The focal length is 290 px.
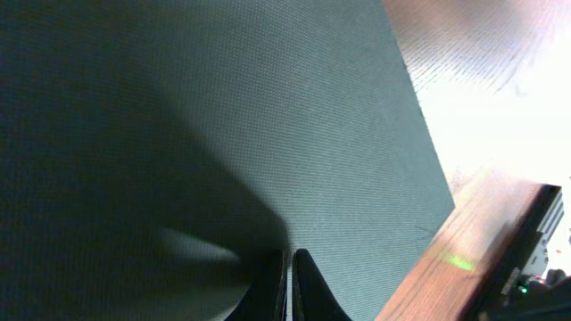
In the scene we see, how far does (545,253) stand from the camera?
41.0 centimetres

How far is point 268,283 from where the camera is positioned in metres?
0.069

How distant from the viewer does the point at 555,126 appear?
0.453 metres

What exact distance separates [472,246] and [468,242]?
0.035 ft

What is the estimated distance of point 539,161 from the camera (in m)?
0.434

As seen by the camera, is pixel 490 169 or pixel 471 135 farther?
pixel 490 169

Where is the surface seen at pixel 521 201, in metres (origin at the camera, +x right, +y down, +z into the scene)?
(0.339, 0.060, 0.416)

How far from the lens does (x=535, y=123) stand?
0.412 meters

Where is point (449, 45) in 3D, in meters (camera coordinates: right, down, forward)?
(0.157, -0.112, 0.279)

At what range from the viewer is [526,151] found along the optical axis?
40.6 cm

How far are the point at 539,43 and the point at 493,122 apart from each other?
0.152m

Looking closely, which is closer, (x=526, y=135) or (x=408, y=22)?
(x=408, y=22)

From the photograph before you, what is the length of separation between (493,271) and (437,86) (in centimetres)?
28.4

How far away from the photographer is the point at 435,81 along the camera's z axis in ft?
0.898

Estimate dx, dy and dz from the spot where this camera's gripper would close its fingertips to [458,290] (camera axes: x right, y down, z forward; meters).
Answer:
(0.205, 0.122, 0.250)

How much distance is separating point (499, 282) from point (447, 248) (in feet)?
0.433

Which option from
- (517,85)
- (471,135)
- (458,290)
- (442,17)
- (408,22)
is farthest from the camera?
(517,85)

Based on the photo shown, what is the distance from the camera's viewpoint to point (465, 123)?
310 millimetres

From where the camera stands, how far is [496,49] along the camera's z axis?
1.077 feet

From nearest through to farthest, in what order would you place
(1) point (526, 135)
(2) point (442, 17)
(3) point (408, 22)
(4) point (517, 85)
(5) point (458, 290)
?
(3) point (408, 22), (2) point (442, 17), (5) point (458, 290), (4) point (517, 85), (1) point (526, 135)

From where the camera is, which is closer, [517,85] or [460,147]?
[460,147]

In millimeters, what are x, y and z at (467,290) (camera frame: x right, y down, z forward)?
(224, 162, 357)

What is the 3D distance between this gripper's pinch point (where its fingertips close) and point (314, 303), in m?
0.036

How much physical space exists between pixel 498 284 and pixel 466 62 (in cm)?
29.0

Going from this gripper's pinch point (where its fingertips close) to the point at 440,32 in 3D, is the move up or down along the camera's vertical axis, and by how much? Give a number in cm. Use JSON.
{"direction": "up", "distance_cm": 15.4}

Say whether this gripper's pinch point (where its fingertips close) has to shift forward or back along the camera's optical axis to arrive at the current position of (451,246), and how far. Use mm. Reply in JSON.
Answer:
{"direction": "forward", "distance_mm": 228}

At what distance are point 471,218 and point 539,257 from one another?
0.158 meters
